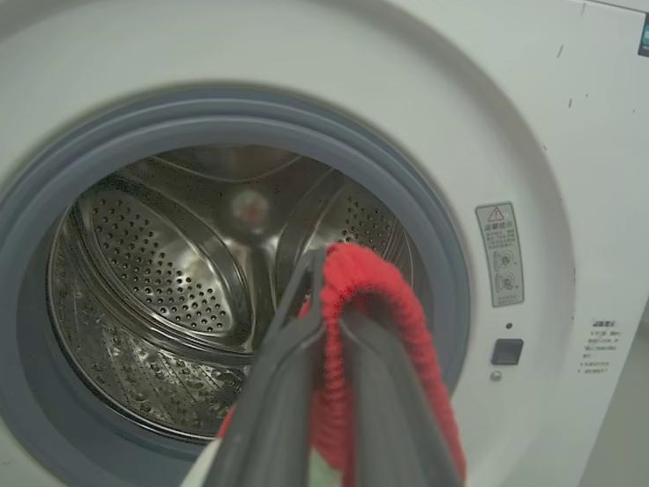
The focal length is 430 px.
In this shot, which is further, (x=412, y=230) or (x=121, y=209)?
(x=121, y=209)

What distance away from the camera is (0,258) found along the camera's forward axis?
10.46 inches

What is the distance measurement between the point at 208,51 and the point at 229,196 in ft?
1.37

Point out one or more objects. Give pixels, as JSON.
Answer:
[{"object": "red garment", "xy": [363, 270]}]

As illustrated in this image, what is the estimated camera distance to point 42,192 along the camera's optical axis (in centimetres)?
25.5

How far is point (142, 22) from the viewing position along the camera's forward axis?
0.23 m

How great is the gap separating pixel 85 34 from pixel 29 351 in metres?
0.22

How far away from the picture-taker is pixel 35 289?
0.31 m

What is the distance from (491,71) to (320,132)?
105mm

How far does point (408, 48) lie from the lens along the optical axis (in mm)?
245

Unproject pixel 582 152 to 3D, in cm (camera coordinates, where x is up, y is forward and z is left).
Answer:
(5.7, 26.5, -16.4)

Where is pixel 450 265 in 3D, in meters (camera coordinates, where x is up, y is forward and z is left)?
(-0.016, 0.302, -0.089)

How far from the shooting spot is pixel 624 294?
307 mm

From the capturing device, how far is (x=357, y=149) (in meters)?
0.27

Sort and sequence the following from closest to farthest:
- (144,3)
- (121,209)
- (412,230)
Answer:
(144,3) → (412,230) → (121,209)

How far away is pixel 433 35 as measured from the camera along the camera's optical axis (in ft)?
0.77

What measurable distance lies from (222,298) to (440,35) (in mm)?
563

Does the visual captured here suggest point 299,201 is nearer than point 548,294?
No
